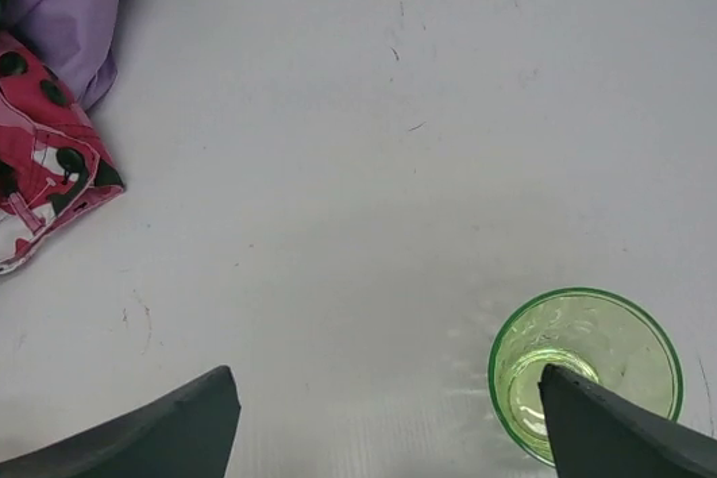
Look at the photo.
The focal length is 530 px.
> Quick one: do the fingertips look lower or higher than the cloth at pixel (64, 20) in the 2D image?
lower
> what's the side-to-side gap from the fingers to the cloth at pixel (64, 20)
left: 0.236 meters
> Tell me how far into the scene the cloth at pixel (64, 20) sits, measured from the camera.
0.375 meters
